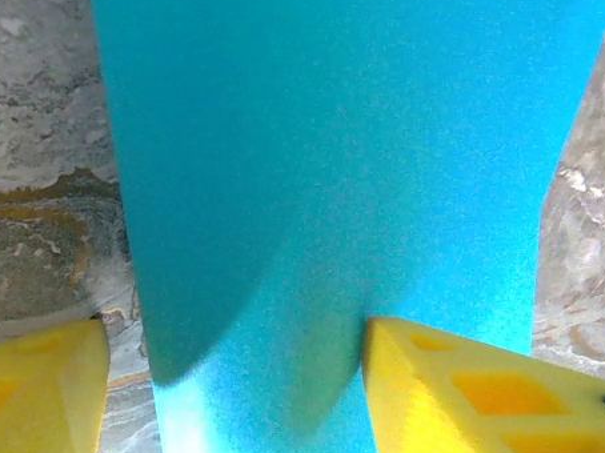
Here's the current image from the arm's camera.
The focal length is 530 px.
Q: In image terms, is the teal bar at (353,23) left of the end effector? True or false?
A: false
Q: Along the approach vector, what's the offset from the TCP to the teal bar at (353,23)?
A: 0.6 cm
